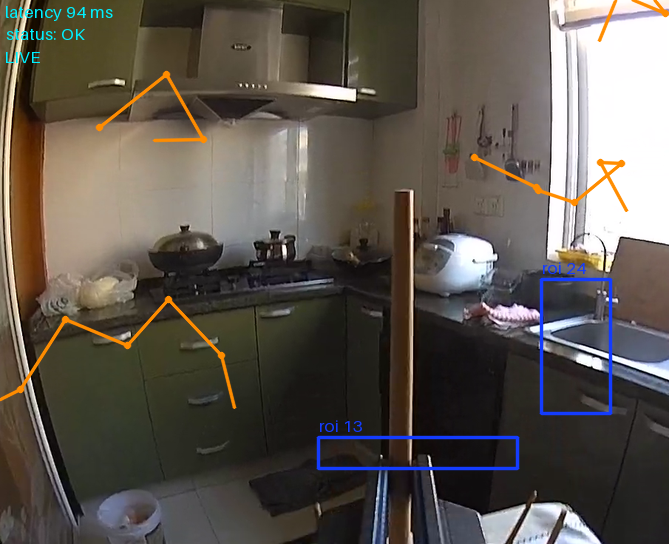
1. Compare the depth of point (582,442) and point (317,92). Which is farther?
Point (317,92).
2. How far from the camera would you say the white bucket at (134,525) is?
1.23 m.
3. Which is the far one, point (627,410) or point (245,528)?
Point (245,528).
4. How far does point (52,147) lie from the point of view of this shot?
1.77 m.
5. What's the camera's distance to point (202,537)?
1.42 m.
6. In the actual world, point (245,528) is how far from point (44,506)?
0.76 m.
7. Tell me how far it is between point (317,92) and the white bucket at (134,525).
1.77 m.
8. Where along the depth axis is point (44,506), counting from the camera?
1.08 m.
